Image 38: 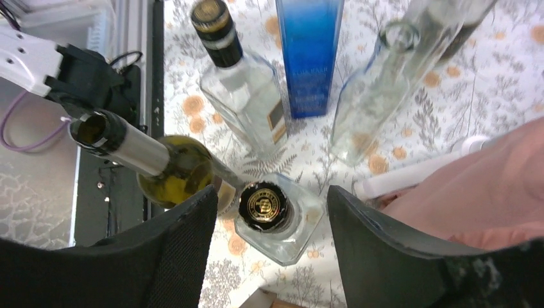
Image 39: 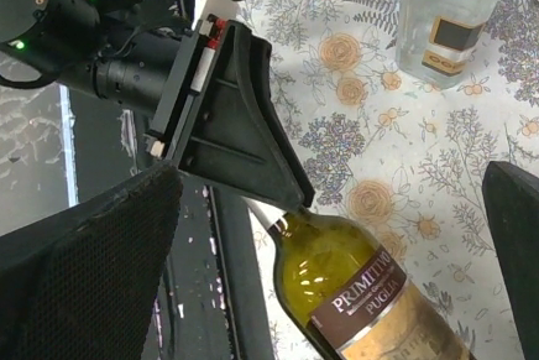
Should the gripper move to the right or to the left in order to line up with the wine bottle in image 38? left
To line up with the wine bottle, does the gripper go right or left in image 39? right
